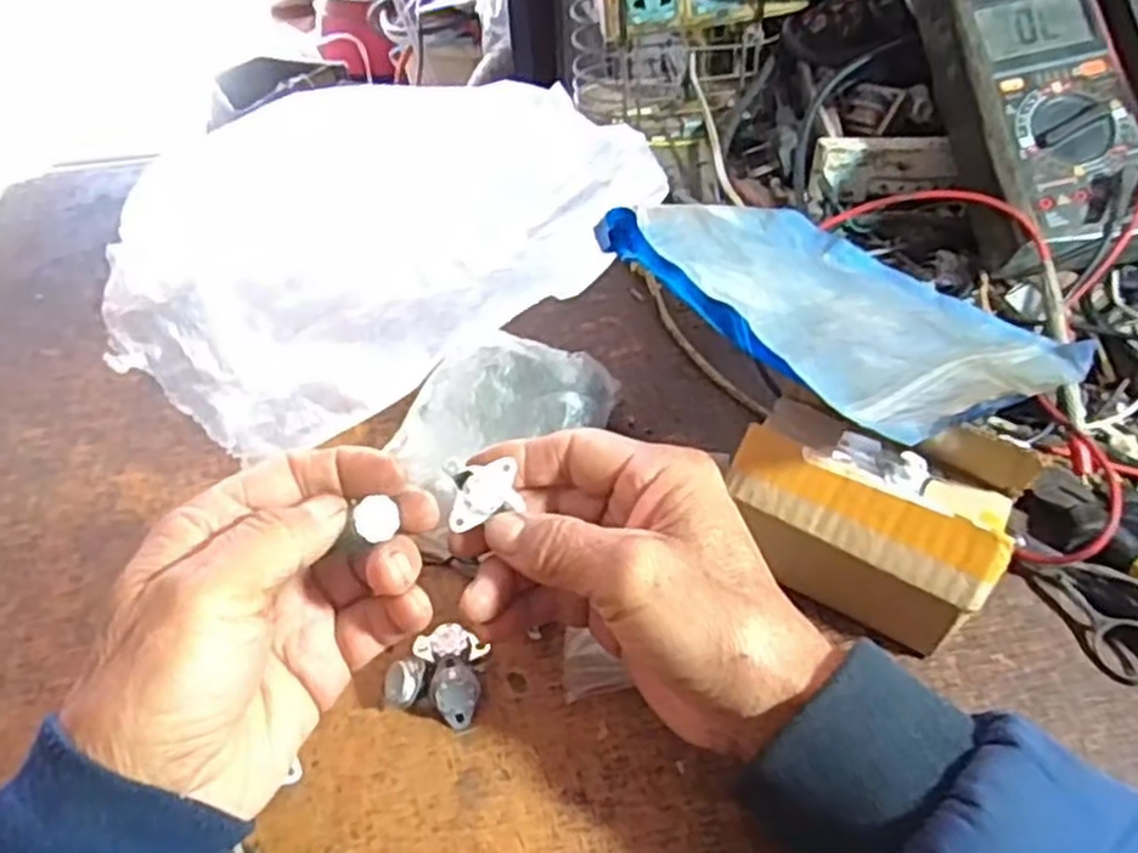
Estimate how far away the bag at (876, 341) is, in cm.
40.5
